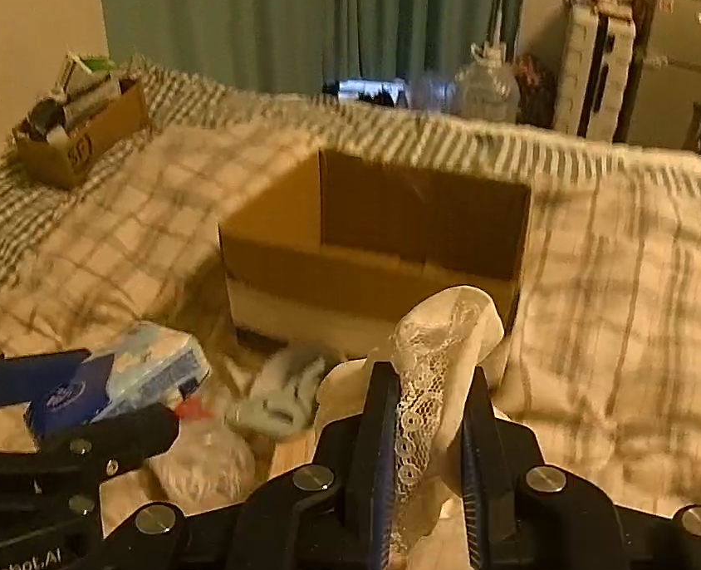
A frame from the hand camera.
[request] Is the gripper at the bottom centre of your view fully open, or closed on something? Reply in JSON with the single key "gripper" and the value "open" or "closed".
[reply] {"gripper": "closed"}
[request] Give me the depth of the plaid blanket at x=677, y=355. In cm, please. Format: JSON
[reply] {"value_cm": 39.1}
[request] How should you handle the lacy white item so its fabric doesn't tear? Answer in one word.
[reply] Gently
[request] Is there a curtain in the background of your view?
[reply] Yes, there is.
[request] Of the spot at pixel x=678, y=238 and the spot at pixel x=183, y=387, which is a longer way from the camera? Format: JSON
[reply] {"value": "spot at pixel x=678, y=238"}
